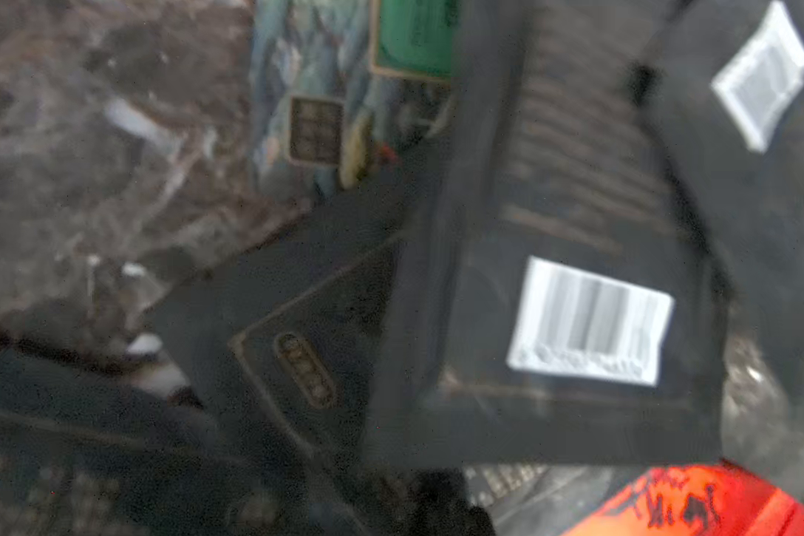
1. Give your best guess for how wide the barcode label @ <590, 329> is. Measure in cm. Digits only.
1.7
